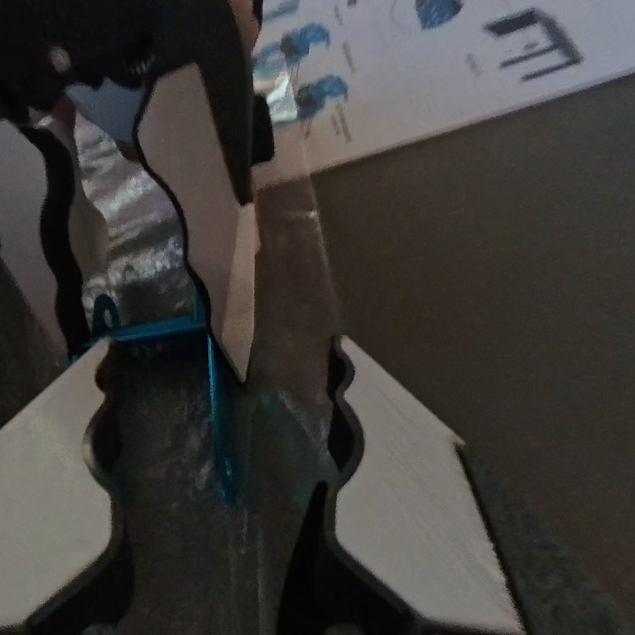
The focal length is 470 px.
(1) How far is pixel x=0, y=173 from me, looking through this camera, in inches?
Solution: 5.9 in
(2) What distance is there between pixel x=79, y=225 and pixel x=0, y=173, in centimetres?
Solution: 3.9 cm
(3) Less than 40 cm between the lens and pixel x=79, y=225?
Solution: yes
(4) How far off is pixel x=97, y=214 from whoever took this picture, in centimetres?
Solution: 20.2 cm
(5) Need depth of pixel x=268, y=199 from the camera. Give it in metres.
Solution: 0.226 m
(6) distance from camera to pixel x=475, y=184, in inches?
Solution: 8.5 in
